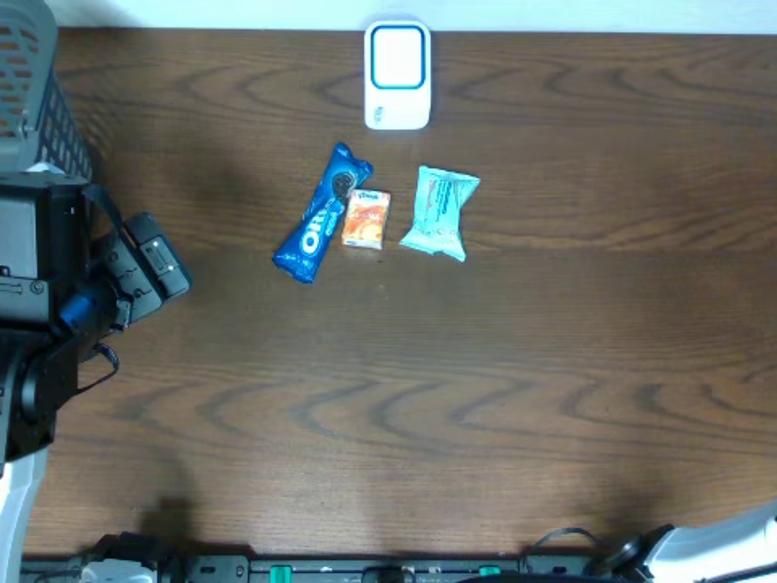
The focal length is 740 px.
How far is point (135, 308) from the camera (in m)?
0.54
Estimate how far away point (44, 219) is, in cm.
41.3
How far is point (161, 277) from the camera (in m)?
0.56
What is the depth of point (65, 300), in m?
0.45
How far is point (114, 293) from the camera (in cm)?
52.3
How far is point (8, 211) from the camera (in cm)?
39.7
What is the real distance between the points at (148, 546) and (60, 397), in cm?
35.2
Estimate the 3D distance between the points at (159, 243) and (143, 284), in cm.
3.4
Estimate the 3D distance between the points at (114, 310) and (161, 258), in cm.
5.5
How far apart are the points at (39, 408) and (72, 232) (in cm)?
10.8
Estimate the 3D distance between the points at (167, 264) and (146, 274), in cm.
2.3
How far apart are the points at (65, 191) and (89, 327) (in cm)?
9.3
